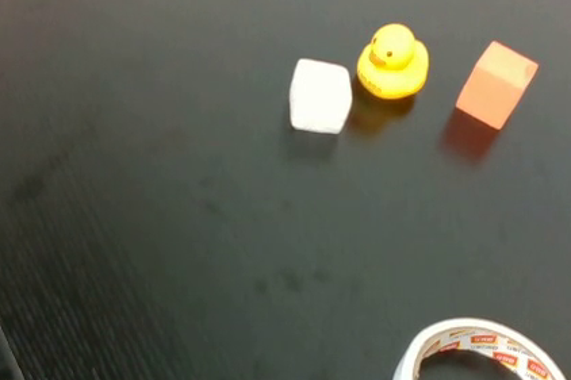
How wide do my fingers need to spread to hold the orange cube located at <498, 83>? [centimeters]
I'd estimate 3.3cm.
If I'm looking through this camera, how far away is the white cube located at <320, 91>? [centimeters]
Roughly 47.4cm.
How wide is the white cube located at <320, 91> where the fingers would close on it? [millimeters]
35mm wide.
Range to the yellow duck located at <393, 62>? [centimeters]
It's about 50.1cm away.
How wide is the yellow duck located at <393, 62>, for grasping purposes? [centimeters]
About 4.2cm.
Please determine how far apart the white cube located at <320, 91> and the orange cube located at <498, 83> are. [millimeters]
It comes to 119mm.
